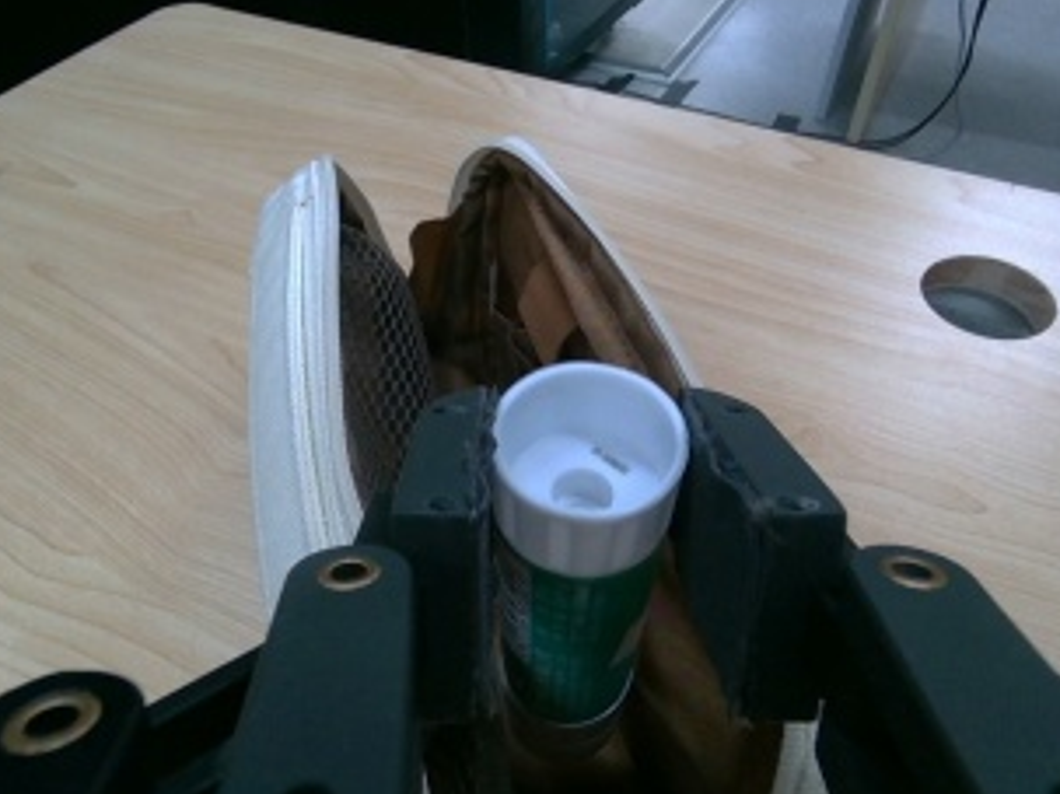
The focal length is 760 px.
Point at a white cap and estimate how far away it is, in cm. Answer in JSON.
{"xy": [589, 424], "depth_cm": 10.5}
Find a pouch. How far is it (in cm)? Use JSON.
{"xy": [516, 299], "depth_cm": 20.9}
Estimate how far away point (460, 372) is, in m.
0.284
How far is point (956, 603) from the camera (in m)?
0.066
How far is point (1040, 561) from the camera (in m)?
0.230
